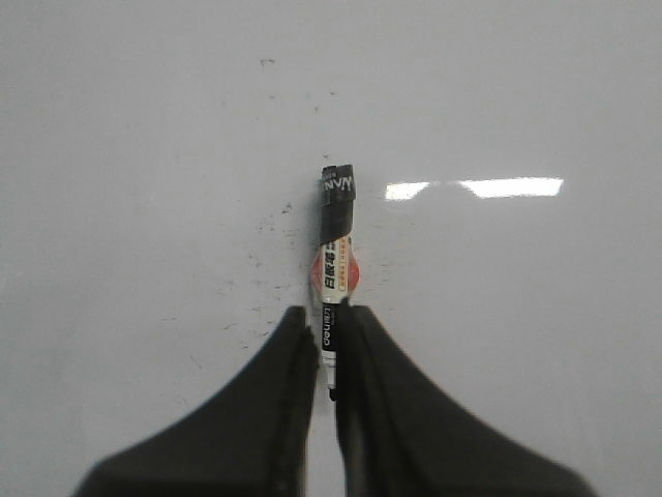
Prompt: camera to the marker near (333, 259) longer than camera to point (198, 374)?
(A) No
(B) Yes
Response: A

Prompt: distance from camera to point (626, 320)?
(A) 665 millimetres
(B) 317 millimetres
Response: B

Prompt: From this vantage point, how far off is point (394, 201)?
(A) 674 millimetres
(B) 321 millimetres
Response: B

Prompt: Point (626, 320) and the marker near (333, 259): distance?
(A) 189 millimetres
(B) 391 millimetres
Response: A

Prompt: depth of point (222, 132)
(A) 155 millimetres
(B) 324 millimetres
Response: B

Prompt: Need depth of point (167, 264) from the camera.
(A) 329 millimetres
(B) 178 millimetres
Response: A

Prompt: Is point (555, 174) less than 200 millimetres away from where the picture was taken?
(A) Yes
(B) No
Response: B

